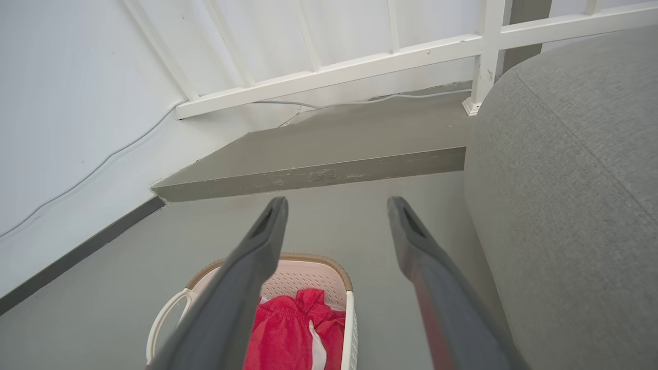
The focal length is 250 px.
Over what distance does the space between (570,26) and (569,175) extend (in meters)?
0.527

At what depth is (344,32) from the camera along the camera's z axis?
78.8 centimetres

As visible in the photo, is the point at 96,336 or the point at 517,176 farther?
the point at 96,336

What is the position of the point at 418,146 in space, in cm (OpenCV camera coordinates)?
(21.3, -9.1, 61.2)

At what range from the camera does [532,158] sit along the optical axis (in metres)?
0.241

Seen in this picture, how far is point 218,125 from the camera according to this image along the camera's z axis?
2.806 feet

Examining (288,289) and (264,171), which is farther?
(264,171)

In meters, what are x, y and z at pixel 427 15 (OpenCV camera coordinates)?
(0.286, -0.496, 0.728)

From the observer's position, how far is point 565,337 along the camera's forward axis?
18.9 cm

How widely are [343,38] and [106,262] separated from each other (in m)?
1.008

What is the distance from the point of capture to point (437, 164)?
0.611 metres

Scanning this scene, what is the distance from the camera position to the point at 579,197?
19.0 cm

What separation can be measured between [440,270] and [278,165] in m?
0.673

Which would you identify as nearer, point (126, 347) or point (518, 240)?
point (518, 240)

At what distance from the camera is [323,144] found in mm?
731

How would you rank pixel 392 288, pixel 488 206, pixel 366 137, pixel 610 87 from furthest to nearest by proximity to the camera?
pixel 366 137
pixel 392 288
pixel 488 206
pixel 610 87

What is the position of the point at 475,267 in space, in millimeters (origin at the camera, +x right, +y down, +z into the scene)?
(258, 149, 444)

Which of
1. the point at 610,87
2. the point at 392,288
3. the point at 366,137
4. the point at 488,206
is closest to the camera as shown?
the point at 610,87

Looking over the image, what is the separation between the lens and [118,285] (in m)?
0.648

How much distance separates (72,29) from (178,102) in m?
0.278

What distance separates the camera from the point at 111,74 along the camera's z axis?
2.071ft

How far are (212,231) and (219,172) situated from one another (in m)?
0.182

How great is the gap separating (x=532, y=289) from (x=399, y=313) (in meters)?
0.238
